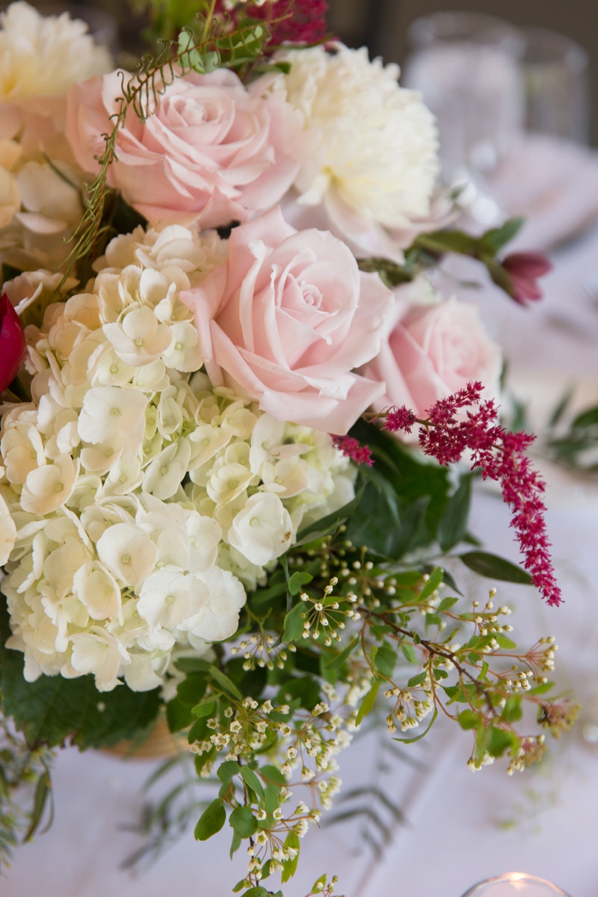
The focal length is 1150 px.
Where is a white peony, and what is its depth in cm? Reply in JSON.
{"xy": [362, 146], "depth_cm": 49.1}
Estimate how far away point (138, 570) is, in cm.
42.0
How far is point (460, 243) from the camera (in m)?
0.553
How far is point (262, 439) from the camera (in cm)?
44.4
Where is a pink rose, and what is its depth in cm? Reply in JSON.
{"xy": [193, 146], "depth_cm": 46.5}
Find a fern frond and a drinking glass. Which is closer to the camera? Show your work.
Fern frond: pixel (148, 103), depth ≈ 44.7 cm
Drinking glass: pixel (468, 88), depth ≈ 90.6 cm
Comparison: 44.7 < 90.6
Closer: fern frond
